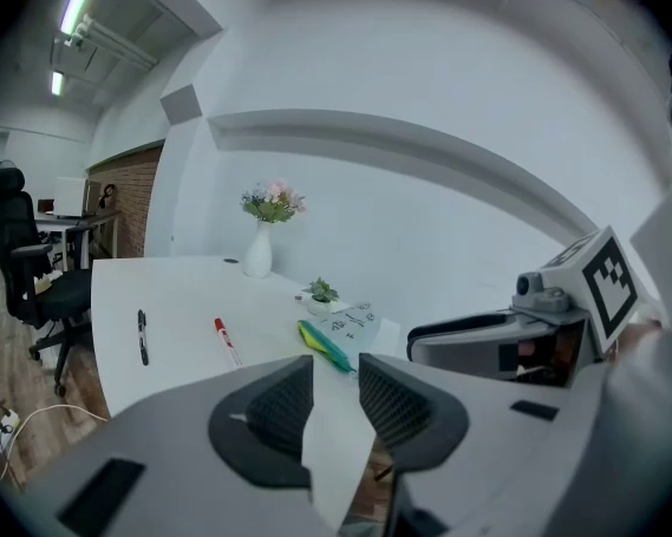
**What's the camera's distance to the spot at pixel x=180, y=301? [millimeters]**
It's 318 millimeters away.

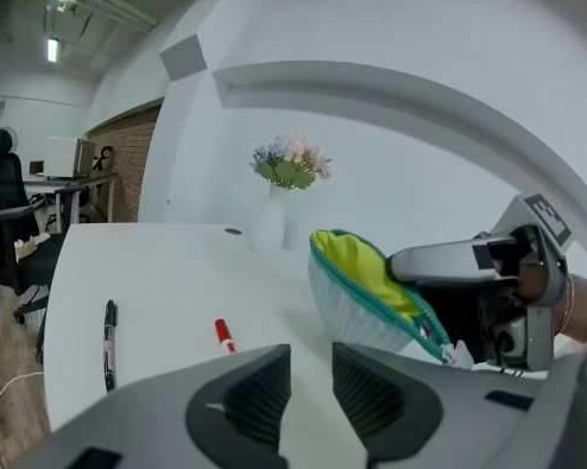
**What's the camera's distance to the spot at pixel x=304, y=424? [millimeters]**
It's 114 millimeters away.

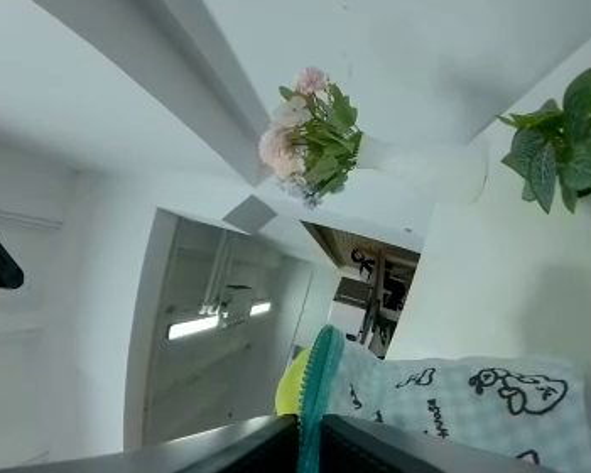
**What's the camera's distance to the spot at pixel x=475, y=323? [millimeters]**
It's 252 millimeters away.

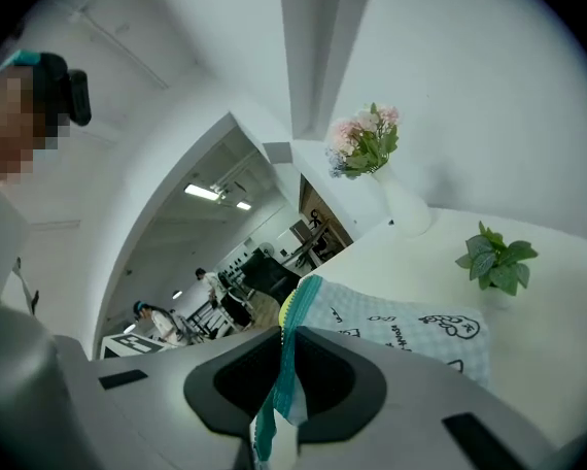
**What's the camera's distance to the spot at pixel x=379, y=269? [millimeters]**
It's 368 millimeters away.

